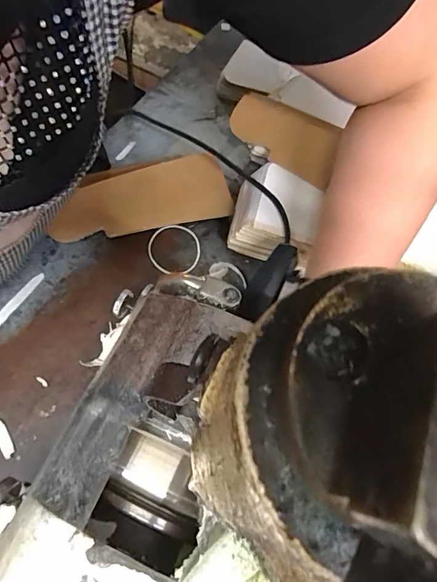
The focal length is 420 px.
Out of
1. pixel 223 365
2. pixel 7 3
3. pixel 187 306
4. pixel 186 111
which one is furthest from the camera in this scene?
pixel 186 111

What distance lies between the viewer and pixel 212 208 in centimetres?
40.9

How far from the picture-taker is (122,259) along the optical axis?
1.341ft

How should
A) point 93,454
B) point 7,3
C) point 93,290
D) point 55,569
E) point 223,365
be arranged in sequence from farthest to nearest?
point 93,290 > point 93,454 > point 55,569 > point 7,3 > point 223,365

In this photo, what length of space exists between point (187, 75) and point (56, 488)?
1.579 feet

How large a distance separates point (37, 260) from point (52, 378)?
0.114 meters

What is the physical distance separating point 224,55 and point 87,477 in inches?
20.20

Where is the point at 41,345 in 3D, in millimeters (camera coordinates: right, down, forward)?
(-153, 47, 365)

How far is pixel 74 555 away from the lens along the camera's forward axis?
0.188 meters

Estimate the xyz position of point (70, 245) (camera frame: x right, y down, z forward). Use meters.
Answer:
(-0.143, -0.044, 0.407)

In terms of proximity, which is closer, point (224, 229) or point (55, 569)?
point (55, 569)

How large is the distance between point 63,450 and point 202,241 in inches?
9.82

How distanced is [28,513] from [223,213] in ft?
0.957

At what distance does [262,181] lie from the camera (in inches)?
14.82

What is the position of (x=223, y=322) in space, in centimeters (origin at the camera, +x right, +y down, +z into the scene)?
(0.3, 1.8, 24.0)

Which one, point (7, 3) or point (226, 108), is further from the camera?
point (226, 108)

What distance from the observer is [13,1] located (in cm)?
16.1

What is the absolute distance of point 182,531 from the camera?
0.219m

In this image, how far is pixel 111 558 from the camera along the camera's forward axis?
189 mm

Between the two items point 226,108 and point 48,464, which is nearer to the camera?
point 48,464

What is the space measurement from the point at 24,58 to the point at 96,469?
187 millimetres

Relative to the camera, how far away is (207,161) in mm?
428

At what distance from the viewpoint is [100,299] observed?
390mm
